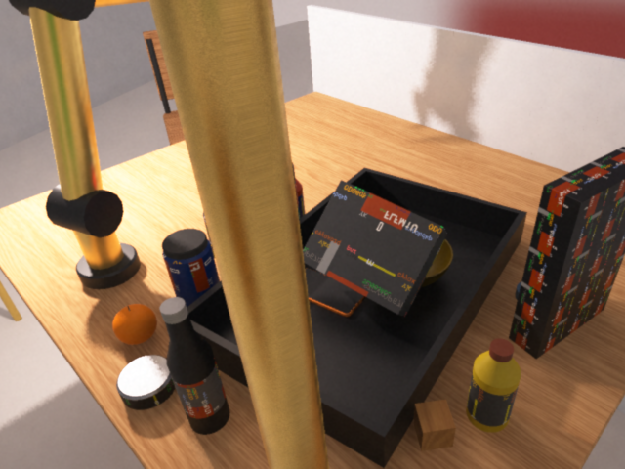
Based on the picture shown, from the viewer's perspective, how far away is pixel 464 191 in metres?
1.210

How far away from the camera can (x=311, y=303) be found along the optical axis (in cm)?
92.6

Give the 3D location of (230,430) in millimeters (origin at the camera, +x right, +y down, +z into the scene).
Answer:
(-119, 288, 727)

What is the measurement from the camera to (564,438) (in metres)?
0.663

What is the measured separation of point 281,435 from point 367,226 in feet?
1.745

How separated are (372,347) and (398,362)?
54 mm

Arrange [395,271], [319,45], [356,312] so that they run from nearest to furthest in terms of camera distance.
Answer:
[395,271] < [356,312] < [319,45]

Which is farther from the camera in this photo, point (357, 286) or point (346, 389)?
point (357, 286)

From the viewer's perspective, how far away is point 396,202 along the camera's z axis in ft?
3.849

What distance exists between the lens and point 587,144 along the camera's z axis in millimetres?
1183

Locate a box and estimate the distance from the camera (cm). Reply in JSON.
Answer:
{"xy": [579, 246], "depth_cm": 65.9}

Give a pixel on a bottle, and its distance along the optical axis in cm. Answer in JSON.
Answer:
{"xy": [493, 387], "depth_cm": 62.5}

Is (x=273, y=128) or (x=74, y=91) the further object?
(x=74, y=91)

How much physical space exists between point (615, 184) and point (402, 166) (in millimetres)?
740

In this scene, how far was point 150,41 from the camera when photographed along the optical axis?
7.649 feet

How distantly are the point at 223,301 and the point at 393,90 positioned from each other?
1008mm

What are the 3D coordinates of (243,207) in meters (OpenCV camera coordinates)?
(-0.034, -0.013, 0.245)

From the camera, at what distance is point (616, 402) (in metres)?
0.699

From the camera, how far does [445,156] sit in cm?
137.0

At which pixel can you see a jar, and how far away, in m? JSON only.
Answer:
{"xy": [189, 264], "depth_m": 0.857}
